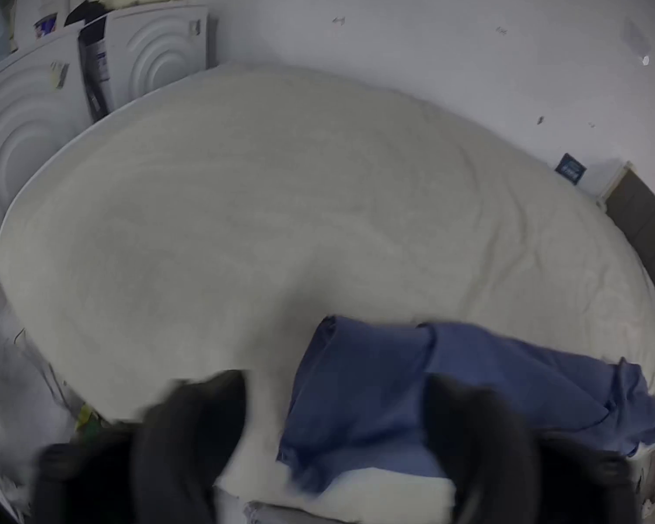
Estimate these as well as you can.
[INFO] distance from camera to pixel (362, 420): 5.0 inches.
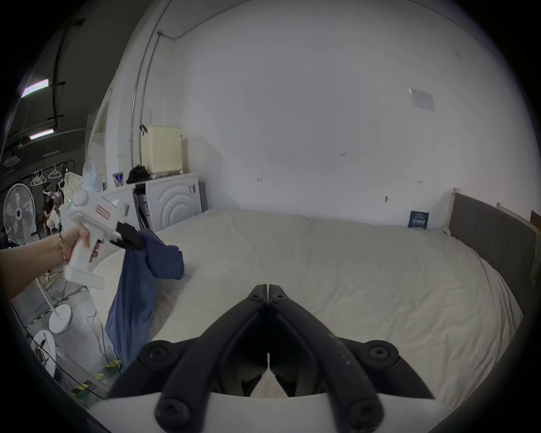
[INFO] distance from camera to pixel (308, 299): 16.1 inches.
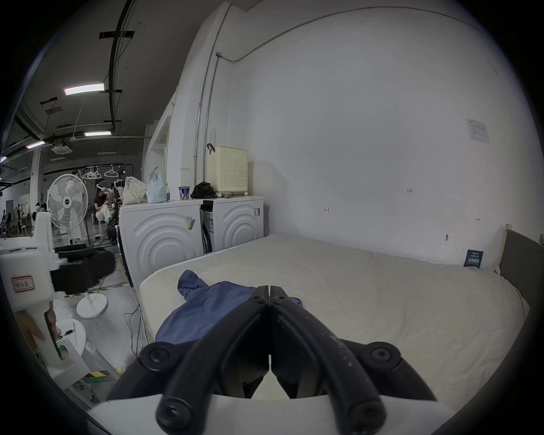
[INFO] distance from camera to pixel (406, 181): 32.7 inches.
